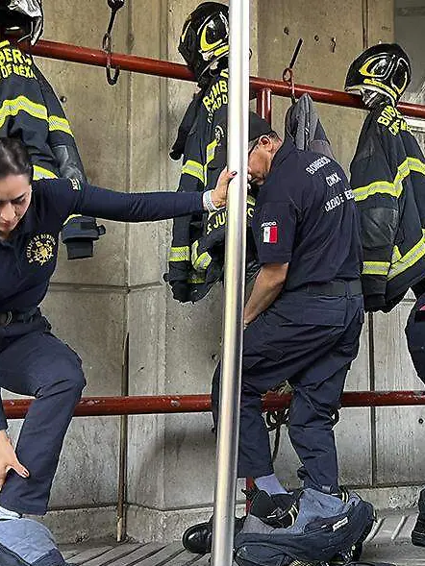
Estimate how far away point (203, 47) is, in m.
3.93
